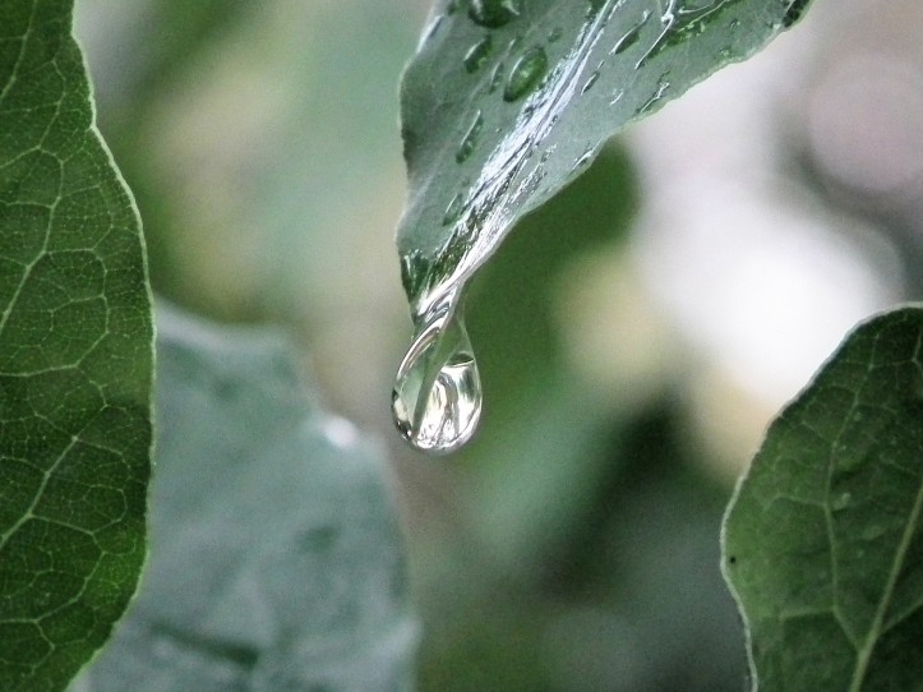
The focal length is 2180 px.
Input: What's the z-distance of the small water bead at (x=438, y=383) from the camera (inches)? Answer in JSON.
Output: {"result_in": 4.3}
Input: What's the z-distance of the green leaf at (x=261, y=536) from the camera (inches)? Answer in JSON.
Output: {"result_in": 5.9}
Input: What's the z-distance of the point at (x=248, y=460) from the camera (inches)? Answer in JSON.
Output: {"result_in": 6.1}
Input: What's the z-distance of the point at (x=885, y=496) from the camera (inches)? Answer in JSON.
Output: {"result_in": 4.3}
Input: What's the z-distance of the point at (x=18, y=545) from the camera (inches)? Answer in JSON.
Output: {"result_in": 4.1}
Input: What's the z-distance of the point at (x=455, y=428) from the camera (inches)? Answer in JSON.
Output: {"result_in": 4.5}
